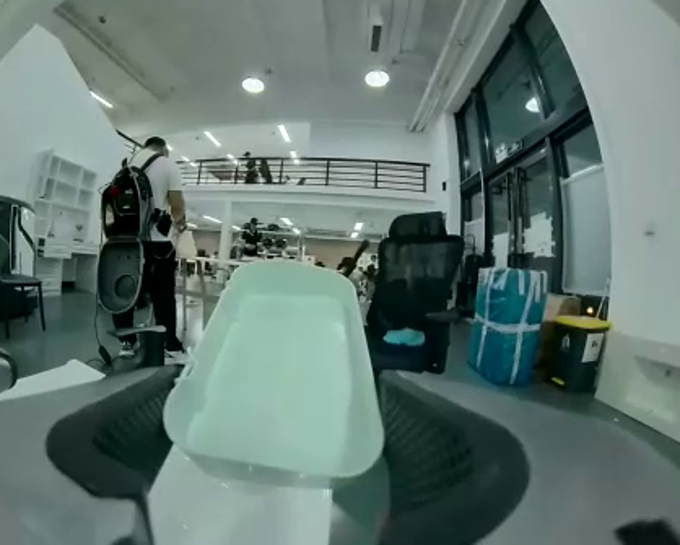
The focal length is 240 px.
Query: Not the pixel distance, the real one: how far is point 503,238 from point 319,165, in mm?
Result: I get 4144 mm.
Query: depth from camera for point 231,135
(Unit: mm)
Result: Roughly 5613 mm.
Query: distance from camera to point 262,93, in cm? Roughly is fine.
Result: 480 cm from the camera.
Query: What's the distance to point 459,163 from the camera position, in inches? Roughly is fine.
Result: 183 in from the camera.
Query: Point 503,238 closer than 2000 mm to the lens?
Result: No.
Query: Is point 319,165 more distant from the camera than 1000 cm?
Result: No.
